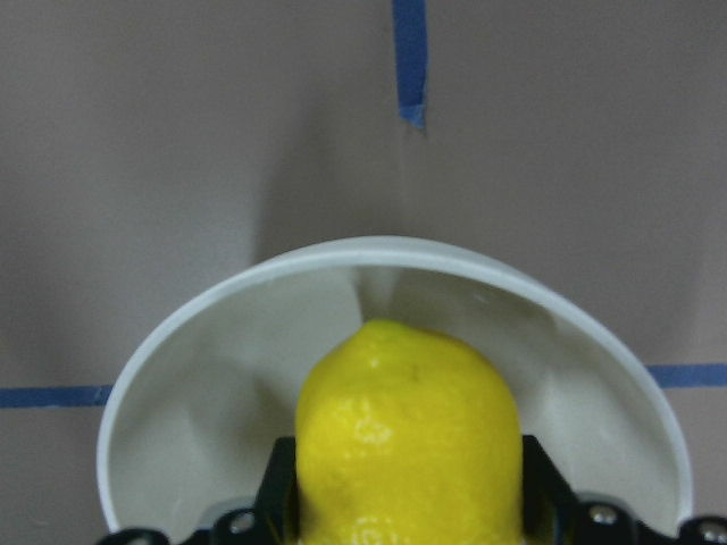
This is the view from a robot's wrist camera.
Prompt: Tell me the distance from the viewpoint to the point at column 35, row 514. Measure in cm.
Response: About 25.2 cm.

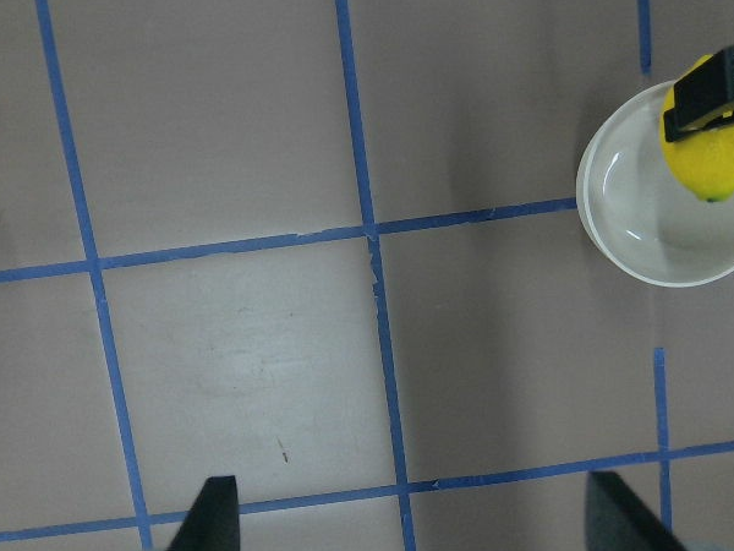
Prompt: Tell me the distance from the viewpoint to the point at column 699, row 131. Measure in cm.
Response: About 35.2 cm.

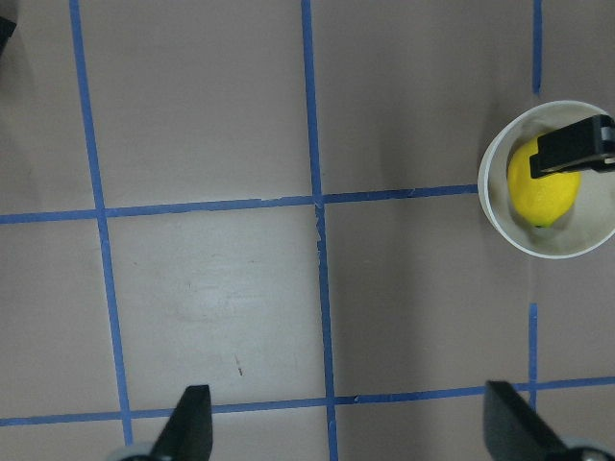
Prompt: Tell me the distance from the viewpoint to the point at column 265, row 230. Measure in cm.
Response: About 49.6 cm.

